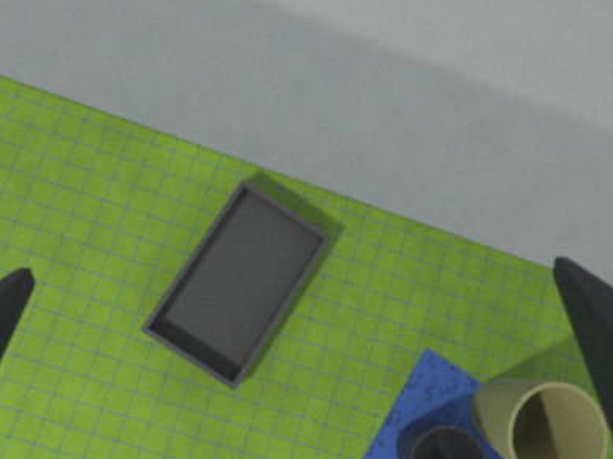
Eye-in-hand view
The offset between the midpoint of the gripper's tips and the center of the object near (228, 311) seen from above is 0.4 centimeters.
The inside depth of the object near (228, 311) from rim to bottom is 2.0 centimeters.
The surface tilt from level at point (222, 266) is 0°.
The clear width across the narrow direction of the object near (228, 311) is 7.1 centimeters.
